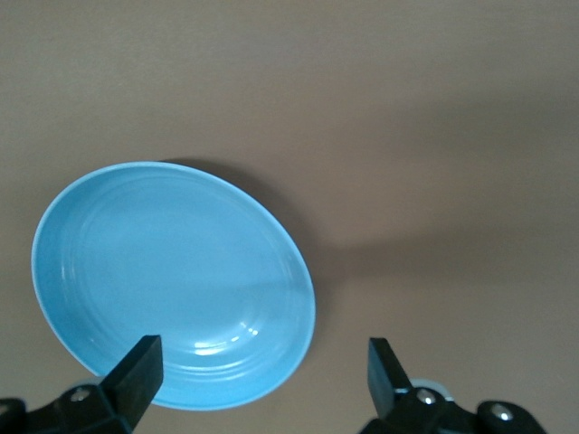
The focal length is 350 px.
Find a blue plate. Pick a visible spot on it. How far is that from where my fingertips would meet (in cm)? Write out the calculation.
Where the fingertips would meet: at (268, 345), depth: about 16.4 cm
Blue plate: at (173, 285), depth: about 25.9 cm
Ahead = object depth - fingertip depth = 25.9 - 16.4 = 9.5 cm
Right of the fingertips: about -7.7 cm
Down from the fingertips: about -1.0 cm
Straight-line distance = sqrt(ahead^2 + right^2 + down^2) = sqrt(9.5^2 + (-7.7)^2 + (-1.0)^2) = 12.3 cm
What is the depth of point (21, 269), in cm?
27.6
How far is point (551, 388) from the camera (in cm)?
26.4
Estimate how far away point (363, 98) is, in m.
0.206
